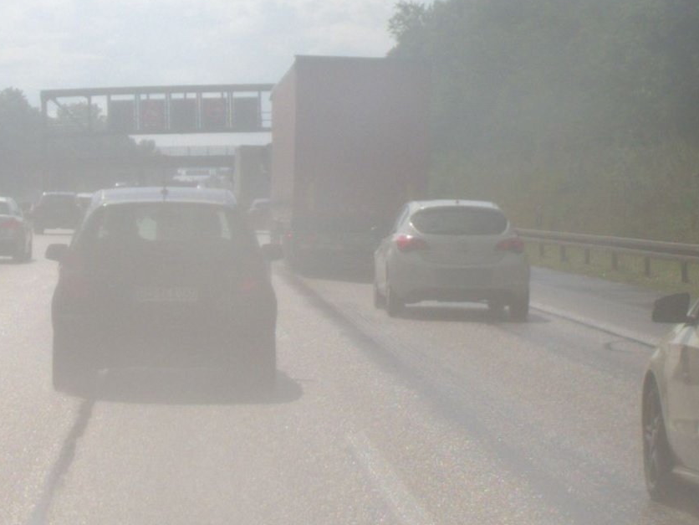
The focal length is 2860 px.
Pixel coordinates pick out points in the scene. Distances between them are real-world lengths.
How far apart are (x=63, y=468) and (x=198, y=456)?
94 centimetres

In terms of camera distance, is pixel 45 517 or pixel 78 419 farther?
pixel 78 419

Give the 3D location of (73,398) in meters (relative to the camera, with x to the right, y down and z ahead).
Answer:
(-2.02, 0.99, 20.93)

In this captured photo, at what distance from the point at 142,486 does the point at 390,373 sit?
386 inches

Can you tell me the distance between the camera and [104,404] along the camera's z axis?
21526 millimetres

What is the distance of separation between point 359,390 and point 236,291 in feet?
5.71

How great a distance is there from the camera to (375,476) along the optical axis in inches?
619

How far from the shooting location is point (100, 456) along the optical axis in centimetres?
1684

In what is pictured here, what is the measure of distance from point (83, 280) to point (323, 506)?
7.48m

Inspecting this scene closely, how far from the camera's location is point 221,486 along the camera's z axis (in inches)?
592

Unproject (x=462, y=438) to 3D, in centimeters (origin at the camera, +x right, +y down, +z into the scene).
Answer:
(72, 111, 1829)

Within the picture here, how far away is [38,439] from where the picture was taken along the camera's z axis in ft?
58.8

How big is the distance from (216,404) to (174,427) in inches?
89.3

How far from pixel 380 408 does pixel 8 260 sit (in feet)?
140

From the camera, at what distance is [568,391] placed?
888 inches

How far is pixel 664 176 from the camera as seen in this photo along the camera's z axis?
80032 millimetres

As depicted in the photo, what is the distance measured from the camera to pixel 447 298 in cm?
3531

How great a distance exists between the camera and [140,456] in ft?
55.0

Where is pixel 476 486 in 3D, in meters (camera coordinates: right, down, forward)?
(0.67, 1.17, 15.17)
